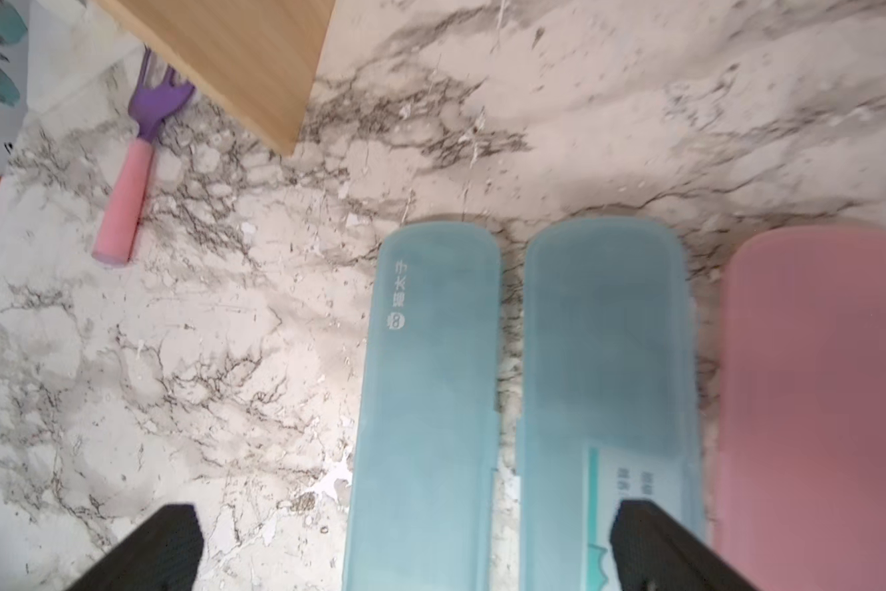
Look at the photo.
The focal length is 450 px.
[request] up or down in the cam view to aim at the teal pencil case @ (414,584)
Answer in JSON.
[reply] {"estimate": "down"}
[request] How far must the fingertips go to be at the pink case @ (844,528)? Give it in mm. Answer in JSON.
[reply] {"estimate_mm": 192}
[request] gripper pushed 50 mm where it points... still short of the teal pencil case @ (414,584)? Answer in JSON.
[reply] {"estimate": true}
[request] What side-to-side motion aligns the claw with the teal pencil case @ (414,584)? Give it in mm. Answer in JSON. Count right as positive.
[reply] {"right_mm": 10}
